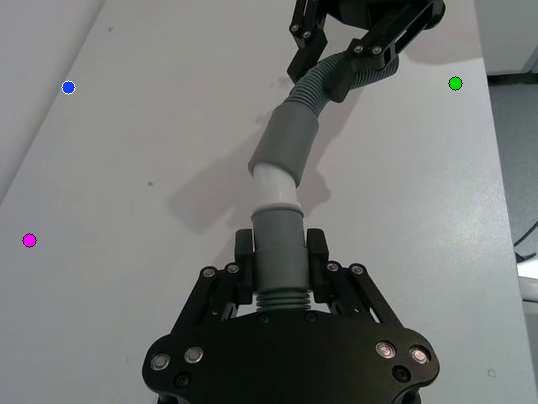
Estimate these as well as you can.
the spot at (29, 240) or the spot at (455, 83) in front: The spot at (29, 240)
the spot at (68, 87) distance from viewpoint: 37.1cm
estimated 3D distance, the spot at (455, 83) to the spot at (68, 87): 43.0cm
